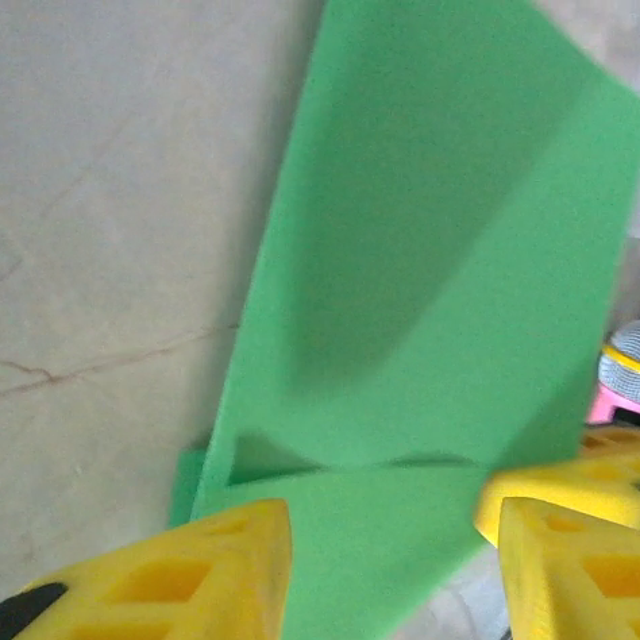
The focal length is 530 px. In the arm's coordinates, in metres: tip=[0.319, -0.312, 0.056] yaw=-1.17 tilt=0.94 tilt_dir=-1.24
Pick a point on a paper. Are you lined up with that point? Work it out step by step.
Paper: pixel (438, 284)
Spot straight below the gripper: (283, 461)
Error right in the image ≈ 0.041 m
Error up in the image ≈ 0.026 m
Image right, in the arm's axes = (cos(yaw), sin(yaw)) = (cos(-1.17), sin(-1.17)) = (0.390, -0.921)
Image up, in the arm's axes = (-sin(yaw), cos(yaw)) = (0.921, 0.390)
Move = error right × image right + error up × image up = 0.041 × (0.390, -0.921) + 0.026 × (0.921, 0.390) = (0.040, -0.028) m
New position = tip + move = (0.319, -0.312) + (0.040, -0.028) = (0.359, -0.340) m
Length of the move = √(0.040² + (-0.028)²) = 0.049 m
Lined up (within 0.02 m)? 0.049 ≥ 0.02, so no
